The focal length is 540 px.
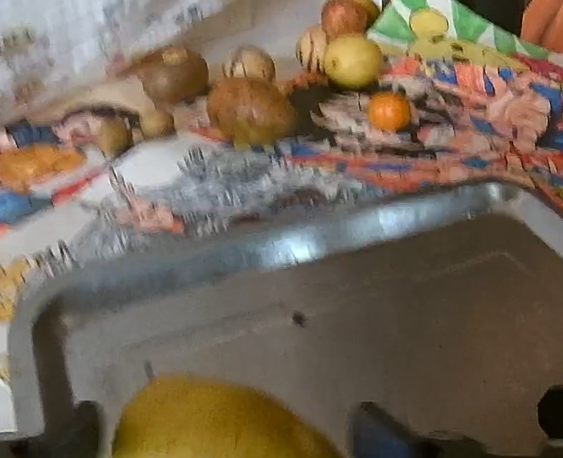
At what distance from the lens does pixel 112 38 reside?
0.451m

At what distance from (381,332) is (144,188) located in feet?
0.620

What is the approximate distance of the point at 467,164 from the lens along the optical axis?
0.388 m

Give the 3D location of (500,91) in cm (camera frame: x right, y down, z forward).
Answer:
(21.8, -13.9, 48.6)

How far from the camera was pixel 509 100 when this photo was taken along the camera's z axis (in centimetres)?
47.5

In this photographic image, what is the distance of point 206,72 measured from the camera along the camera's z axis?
482 mm

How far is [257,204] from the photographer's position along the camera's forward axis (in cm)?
33.0

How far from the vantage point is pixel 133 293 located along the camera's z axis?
0.235 metres

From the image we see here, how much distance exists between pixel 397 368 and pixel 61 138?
34.0 centimetres

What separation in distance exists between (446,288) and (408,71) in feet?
1.154

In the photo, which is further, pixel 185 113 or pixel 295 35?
pixel 295 35

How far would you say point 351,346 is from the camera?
224 millimetres

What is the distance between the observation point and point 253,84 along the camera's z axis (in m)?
0.386

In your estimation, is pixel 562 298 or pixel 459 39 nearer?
pixel 562 298

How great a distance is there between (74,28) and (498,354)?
40.1cm

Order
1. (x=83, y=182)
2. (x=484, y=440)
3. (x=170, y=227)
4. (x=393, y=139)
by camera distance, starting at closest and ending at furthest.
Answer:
(x=484, y=440), (x=170, y=227), (x=83, y=182), (x=393, y=139)

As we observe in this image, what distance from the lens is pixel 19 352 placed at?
191mm

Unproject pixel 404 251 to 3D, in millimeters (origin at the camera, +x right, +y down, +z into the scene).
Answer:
(65, 11, 279)

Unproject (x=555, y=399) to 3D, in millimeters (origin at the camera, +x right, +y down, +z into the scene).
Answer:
(93, 54, 155)

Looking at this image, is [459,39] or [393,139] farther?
[459,39]

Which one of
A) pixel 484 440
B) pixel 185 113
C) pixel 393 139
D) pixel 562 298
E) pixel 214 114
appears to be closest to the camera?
pixel 484 440

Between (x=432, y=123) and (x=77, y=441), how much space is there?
418mm

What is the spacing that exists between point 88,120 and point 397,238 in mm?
306
